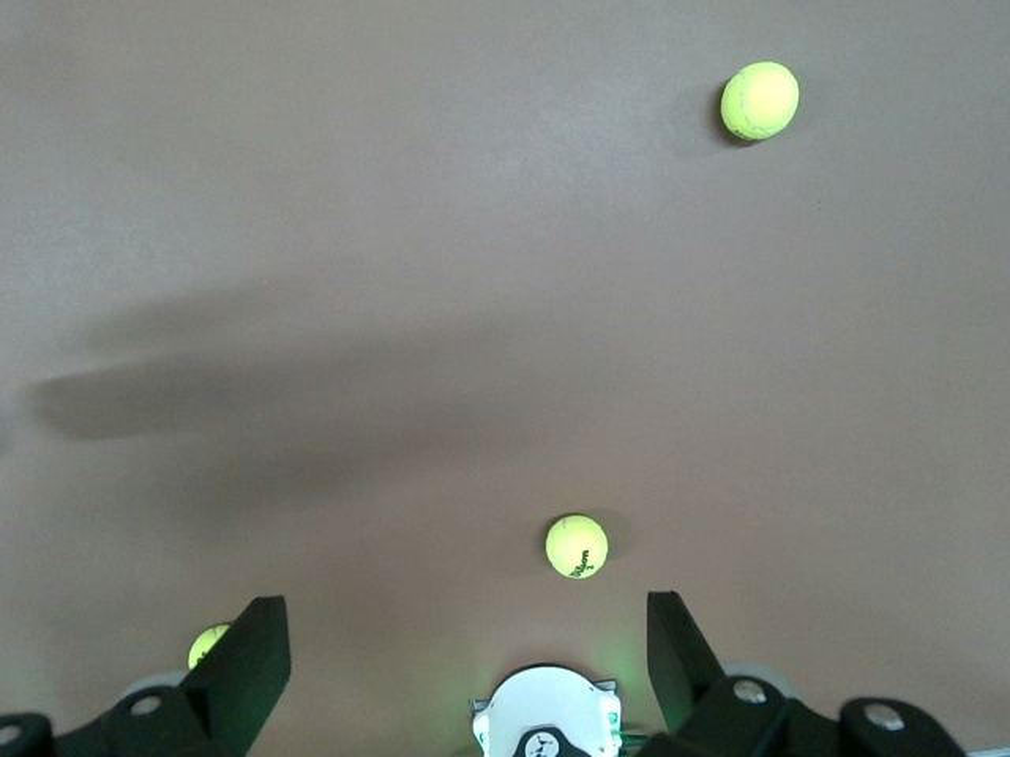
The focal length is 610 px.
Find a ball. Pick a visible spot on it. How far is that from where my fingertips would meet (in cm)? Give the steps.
Where the fingertips would meet: at (468, 603), depth ≈ 16.4 cm
Ball: at (763, 93), depth ≈ 54.5 cm
Ahead = object depth - fingertip depth = 54.5 - 16.4 = 38.1 cm
Right of the fingertips ≈ 23.9 cm
Down from the fingertips ≈ -31.8 cm
Distance = sqrt(ahead^2 + right^2 + down^2) = sqrt(38.1^2 + 23.9^2 + (-31.8)^2) = 55.1 cm
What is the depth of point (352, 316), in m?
0.646
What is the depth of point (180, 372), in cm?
66.3
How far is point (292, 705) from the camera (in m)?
0.778
